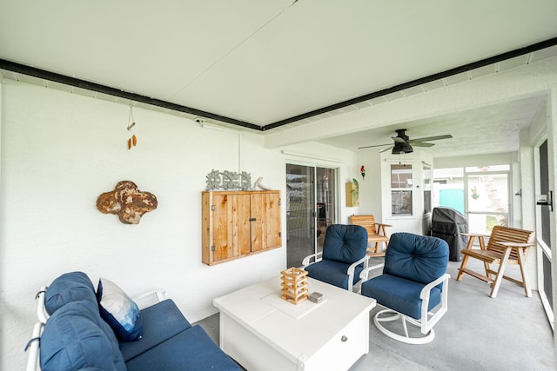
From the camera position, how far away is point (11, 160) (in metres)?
1.75

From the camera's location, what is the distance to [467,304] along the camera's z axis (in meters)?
3.04

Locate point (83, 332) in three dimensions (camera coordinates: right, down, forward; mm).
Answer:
(-819, 616, 958)

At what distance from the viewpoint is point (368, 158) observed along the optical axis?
549 cm

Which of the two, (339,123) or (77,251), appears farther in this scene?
(339,123)

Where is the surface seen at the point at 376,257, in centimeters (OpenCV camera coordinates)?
(219, 161, 511)

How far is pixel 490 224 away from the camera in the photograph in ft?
20.4

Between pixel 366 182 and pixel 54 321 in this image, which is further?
pixel 366 182

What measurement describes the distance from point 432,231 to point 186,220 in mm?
5401

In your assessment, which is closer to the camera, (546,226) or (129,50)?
(129,50)

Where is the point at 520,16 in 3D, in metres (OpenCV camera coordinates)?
(1.28, -0.89, 1.21)

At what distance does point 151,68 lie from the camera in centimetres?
169

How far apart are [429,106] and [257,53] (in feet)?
5.14

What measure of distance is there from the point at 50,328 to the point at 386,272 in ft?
9.81

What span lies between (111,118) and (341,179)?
4.26 metres

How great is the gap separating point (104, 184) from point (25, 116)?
73 cm

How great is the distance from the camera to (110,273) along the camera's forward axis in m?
2.18

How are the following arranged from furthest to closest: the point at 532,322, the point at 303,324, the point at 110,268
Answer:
the point at 532,322 → the point at 110,268 → the point at 303,324

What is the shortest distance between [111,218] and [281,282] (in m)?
1.80

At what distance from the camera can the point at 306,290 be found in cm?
224

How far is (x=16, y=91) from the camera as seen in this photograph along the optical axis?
178 centimetres

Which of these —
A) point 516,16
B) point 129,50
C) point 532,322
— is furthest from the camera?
point 532,322

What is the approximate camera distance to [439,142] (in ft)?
15.3
